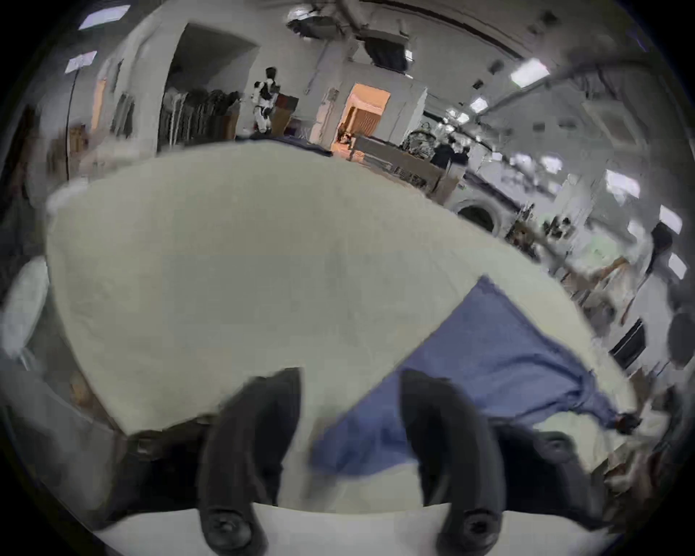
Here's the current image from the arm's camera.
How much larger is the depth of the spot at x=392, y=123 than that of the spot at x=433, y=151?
Estimated 339 cm.

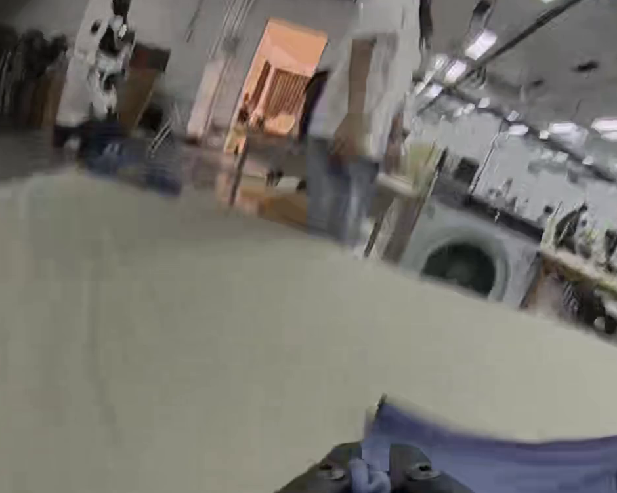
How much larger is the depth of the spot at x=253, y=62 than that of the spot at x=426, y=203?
Estimated 463 cm.

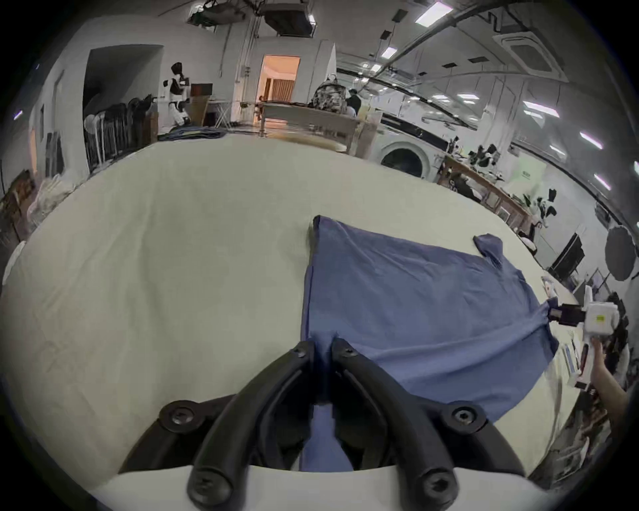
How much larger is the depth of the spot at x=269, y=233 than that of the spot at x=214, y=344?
Estimated 12 cm.

